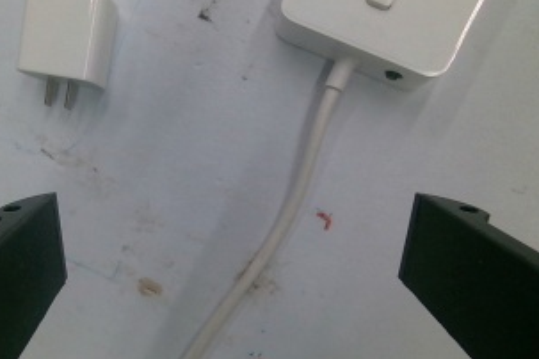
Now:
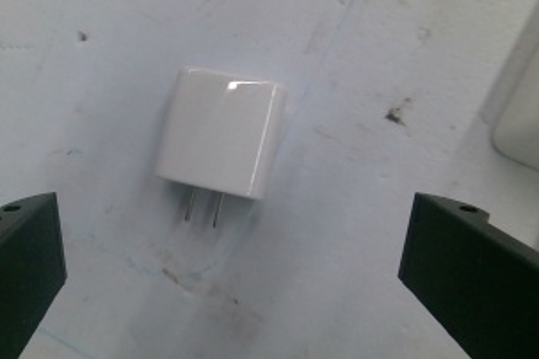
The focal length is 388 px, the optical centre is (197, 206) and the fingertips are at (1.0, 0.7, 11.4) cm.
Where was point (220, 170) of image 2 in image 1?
[63, 61]
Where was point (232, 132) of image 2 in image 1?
[69, 30]
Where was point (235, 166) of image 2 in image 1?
[73, 56]
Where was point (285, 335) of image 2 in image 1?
[132, 192]
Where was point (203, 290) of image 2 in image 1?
[71, 163]
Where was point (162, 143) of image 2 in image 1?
[21, 43]
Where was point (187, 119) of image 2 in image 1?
[36, 23]
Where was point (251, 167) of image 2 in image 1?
[84, 56]
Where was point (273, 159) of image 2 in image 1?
[112, 54]
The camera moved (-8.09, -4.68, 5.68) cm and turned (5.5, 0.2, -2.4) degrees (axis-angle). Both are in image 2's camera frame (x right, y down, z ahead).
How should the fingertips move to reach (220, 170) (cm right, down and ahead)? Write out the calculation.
Same point in image 1: (63, 61)
Lens distortion: small
With the camera's turn undone = (63, 61) rotated by (-5.5, -0.2, 2.4) degrees = (71, 97)
Parallax in x = 71 - 220 = -149 px
Pixels from centre = 71 - 197 = -126 px
Depth = (focal length * move right - pixels from centre * move ahead) / parallax = (388 * (-8.09) - (-126) * 5.68) / (-149) = (-3138.92 - (-715.68)) / (-149) = -2423.24 / (-149) = 16.3 cm
Right of the camera = (x - centre x) * depth / focal length = (220 - 197) * 16.3 / 388 = 1.0 cm
Down from the camera = (y - centre y) * depth / focal length = (170 - 206) * 16.3 / 388 = -1.5 cm
Offset = (right, down, depth) - fingertips = (1.0, -1.5, 16.3) - (1.0, 0.7, 11.4) = (0.0, -2.2, 4.9) cm
If I closed now, would that point be between the fingertips? no
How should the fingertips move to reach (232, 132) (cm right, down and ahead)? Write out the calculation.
Same point in image 1: (69, 30)
Lens distortion: small
With the camera's turn undone = (69, 30) rotated by (-5.5, -0.2, 2.4) degrees = (79, 68)
Parallax in x = 79 - 232 = -153 px
Pixels from centre = 79 - 197 = -118 px
Depth = (focal length * move right - pixels from centre * move ahead) / parallax = (388 * (-8.09) - (-118) * 5.68) / (-153) = (-3138.92 - (-670.24)) / (-153) = -2468.68 / (-153) = 16.1 cm
Right of the camera = (x - centre x) * depth / focal length = (232 - 197) * 16.1 / 388 = 1.5 cm
Down from the camera = (y - centre y) * depth / focal length = (132 - 206) * 16.1 / 388 = -3.1 cm
Offset = (right, down, depth) - fingertips = (1.5, -3.1, 16.1) - (1.0, 0.7, 11.4) = (0.5, -3.8, 4.7) cm
If I closed now, would that point be between the fingertips? no
